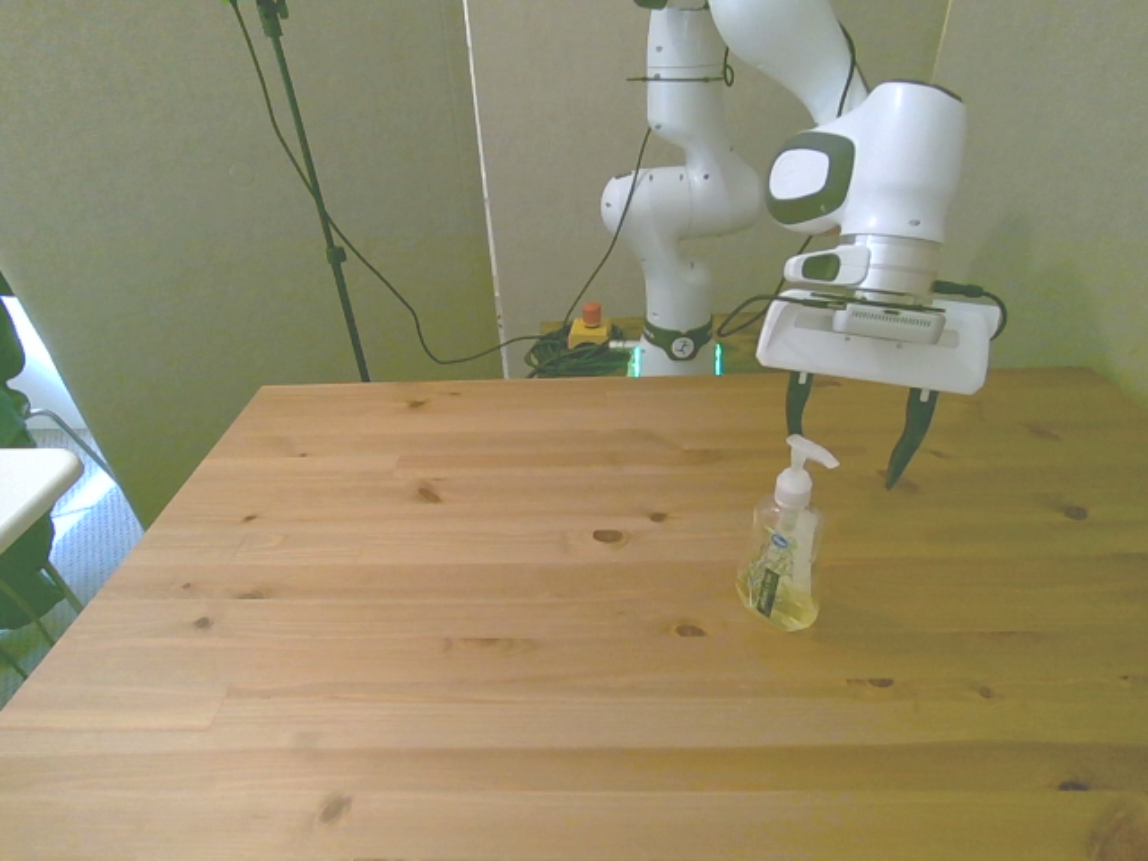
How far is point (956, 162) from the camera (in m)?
0.577
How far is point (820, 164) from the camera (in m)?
0.622
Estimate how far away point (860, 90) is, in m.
0.732
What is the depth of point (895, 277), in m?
0.590
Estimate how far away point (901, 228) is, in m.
0.583
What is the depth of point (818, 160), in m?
0.623
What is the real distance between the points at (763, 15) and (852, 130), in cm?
18.8
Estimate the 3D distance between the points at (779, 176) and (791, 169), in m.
0.016
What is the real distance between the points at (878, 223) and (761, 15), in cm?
27.8
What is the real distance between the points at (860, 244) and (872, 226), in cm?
1.7
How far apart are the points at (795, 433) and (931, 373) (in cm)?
12.6
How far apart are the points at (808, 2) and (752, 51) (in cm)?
6.7
